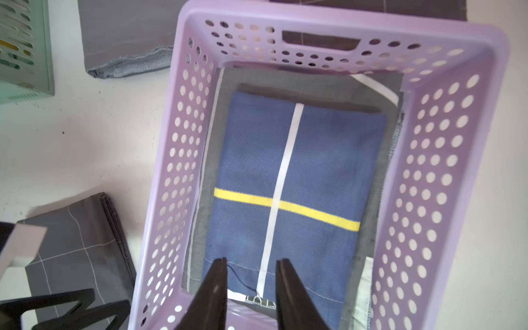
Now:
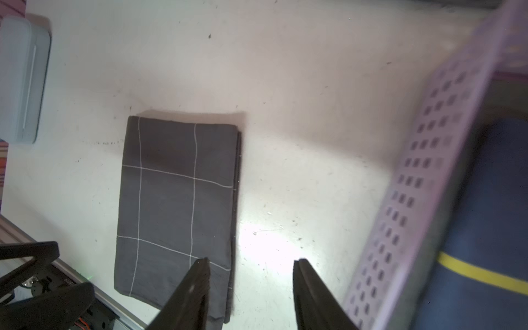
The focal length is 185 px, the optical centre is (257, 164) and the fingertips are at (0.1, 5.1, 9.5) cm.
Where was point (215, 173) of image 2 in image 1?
[98, 237]
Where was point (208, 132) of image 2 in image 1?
[79, 207]
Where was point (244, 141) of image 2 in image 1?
[113, 201]
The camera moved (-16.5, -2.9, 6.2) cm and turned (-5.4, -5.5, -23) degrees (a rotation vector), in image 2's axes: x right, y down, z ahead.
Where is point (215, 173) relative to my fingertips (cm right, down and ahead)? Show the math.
In image 1: (98, 237)
Lens distortion: small
Without the rotation = (98, 237) rotated by (5.4, 5.5, 23) degrees = (118, 156)
Disparity in x = 118 - 215 = -97 px
Pixels from centre = 118 - 257 = -139 px
Depth = (focal length * move right - pixels from centre * move ahead) / disparity = (185 * (-16.5) - (-139) * 6.2) / (-97) = (-3052.5 - (-861.8)) / (-97) = -2190.7 / (-97) = 22.6 cm
Right of the camera: about -5.0 cm
Down from the camera: about 1.0 cm
From the fingertips = (right, down, depth) - fingertips = (-5.0, 1.0, 22.6) - (0.1, 5.1, 9.5) = (-5.1, -4.1, 13.1) cm
Would closing now pinch that exact spot? no
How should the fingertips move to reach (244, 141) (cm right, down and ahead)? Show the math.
In image 1: (113, 201)
Lens distortion: small
Without the rotation = (113, 201) rotated by (5.4, 5.5, 23) degrees = (140, 130)
Disparity in x = 140 - 244 = -104 px
Pixels from centre = 140 - 257 = -117 px
Depth = (focal length * move right - pixels from centre * move ahead) / disparity = (185 * (-16.5) - (-117) * 6.2) / (-104) = (-3052.5 - (-725.4)) / (-104) = -2327.1 / (-104) = 22.4 cm
Right of the camera = (x - centre x) * depth / focal length = (244 - 257) * 22.4 / 185 = -1.6 cm
Down from the camera = (y - centre y) * depth / focal length = (141 - 164) * 22.4 / 185 = -2.8 cm
From the fingertips = (right, down, depth) - fingertips = (-1.6, -2.8, 22.4) - (0.1, 5.1, 9.5) = (-1.7, -7.9, 12.9) cm
Would closing now pinch that exact spot? no
